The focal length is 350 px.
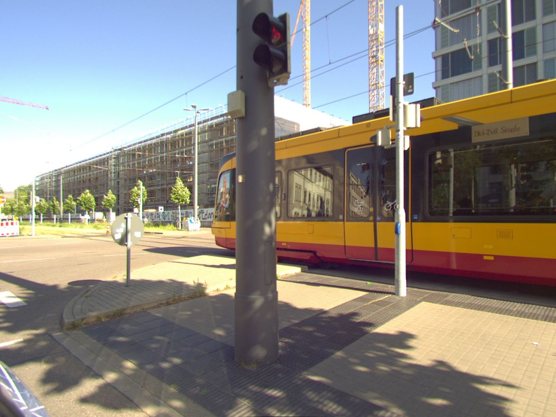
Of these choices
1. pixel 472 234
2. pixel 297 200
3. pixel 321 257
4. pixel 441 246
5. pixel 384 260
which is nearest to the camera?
pixel 472 234

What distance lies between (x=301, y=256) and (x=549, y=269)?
487cm

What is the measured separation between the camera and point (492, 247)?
5.55 m

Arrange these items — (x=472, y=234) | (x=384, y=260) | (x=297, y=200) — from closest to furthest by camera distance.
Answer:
(x=472, y=234) → (x=384, y=260) → (x=297, y=200)

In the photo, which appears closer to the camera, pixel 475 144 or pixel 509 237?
pixel 509 237

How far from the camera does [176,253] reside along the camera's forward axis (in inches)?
530

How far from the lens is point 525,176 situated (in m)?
5.19

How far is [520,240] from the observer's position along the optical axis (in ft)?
17.3

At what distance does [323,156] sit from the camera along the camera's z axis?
8083mm

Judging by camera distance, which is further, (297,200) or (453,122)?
(297,200)

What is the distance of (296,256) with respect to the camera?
8.63 meters

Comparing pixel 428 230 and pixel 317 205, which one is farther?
pixel 317 205

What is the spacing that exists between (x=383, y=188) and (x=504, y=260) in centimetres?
236

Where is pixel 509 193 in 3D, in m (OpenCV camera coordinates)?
(3.61, -0.23, 5.34)

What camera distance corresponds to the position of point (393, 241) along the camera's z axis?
675cm

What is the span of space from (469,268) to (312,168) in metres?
3.97

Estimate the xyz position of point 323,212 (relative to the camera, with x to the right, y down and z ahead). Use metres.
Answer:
(1.10, 0.09, 8.32)

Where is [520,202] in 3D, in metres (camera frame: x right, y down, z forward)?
(3.77, -0.09, 5.32)

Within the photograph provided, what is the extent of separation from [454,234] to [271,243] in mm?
4614

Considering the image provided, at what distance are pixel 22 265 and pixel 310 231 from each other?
29.9 feet

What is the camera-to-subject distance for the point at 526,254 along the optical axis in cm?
521

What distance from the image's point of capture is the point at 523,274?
5.24 metres

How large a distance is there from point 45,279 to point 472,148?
9360mm
